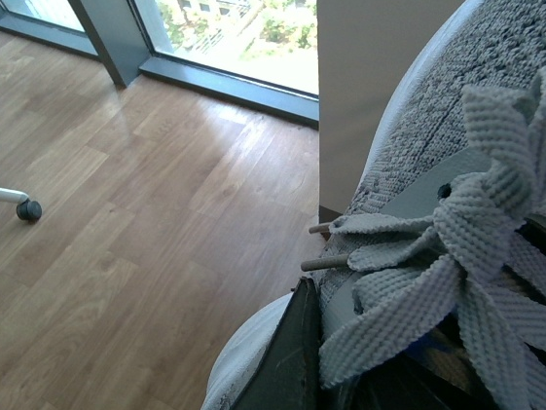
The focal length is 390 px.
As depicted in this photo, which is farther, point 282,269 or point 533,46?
point 282,269

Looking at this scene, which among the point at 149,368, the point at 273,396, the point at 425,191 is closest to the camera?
the point at 273,396

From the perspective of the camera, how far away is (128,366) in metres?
0.83

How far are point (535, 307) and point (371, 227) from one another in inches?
1.35

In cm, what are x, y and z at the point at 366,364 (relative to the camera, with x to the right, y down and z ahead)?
(1.5, 2.6, 6.3)

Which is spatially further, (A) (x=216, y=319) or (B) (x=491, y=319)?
(A) (x=216, y=319)

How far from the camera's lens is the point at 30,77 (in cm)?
154.1

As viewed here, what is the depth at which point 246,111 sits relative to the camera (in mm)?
1257

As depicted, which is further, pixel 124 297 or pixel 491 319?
pixel 124 297

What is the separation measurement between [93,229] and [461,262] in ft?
3.68

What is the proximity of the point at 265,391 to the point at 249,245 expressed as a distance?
2.972 feet

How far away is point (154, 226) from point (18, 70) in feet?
3.54

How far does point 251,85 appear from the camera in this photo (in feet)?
4.13

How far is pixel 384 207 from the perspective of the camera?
9.8cm

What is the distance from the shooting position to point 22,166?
1236 mm

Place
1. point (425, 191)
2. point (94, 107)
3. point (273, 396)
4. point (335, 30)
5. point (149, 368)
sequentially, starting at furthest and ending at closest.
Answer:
1. point (94, 107)
2. point (149, 368)
3. point (335, 30)
4. point (425, 191)
5. point (273, 396)

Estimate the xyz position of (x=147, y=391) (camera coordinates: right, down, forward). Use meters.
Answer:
(-0.258, 0.384, 0.797)

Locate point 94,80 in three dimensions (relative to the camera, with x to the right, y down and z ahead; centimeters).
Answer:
(-67.9, -47.5, 148.9)

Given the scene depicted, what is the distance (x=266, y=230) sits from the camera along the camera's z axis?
984mm

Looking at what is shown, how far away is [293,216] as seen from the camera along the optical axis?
1.00 meters

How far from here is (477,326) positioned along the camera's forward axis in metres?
0.07

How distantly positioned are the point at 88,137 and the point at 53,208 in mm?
285

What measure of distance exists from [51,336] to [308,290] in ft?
3.29
